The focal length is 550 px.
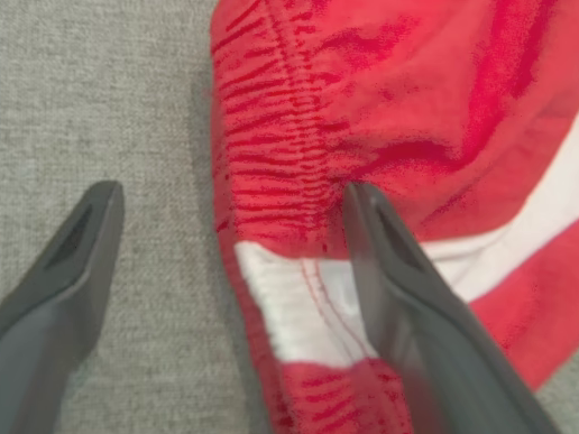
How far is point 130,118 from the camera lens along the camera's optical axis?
0.119 meters

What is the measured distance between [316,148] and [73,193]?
4.9 cm

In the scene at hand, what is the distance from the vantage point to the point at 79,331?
0.264ft

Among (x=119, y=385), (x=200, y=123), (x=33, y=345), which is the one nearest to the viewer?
(x=33, y=345)

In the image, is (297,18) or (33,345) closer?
(33,345)

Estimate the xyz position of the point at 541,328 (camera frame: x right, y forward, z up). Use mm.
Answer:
(52, 122, -23)

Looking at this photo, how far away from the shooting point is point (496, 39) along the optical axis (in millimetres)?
124

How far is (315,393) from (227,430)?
1.9 centimetres

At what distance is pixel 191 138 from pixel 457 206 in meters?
0.058

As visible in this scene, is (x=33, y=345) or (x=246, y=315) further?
(x=246, y=315)

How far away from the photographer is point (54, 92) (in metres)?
0.115

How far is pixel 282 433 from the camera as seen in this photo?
9.5 cm

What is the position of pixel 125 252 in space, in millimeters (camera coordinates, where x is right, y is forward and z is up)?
(-32, 105, -7)

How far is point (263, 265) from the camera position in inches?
3.88

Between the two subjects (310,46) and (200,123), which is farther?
(200,123)

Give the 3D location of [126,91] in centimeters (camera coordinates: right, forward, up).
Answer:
(-3.8, 12.2, 2.9)

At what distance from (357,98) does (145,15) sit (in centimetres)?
6.8

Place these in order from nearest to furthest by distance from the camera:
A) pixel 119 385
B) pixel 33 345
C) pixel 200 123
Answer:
pixel 33 345
pixel 119 385
pixel 200 123

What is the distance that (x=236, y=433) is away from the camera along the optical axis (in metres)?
0.099

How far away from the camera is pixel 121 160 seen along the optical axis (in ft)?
0.371

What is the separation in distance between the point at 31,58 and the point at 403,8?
83 mm

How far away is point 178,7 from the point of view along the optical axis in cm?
14.2
